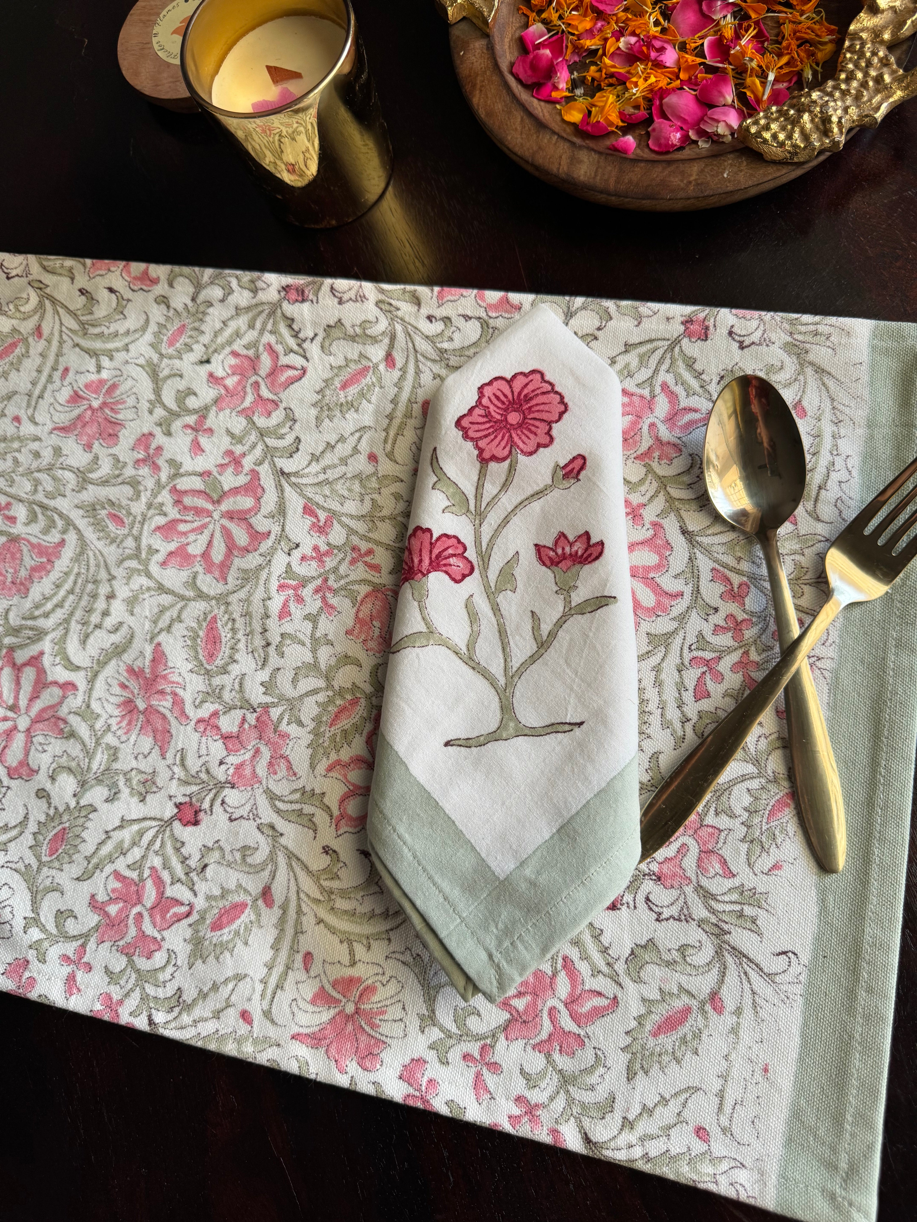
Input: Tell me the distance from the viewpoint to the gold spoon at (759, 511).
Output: 40.5 centimeters
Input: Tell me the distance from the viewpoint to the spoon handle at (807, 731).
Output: 37.6 centimeters
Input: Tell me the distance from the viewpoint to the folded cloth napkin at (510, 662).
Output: 38.0 centimeters
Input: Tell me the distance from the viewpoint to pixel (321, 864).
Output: 38.5 centimeters
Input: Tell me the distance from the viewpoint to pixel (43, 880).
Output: 40.3 centimeters
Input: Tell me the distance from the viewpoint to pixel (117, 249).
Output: 51.2 centimeters
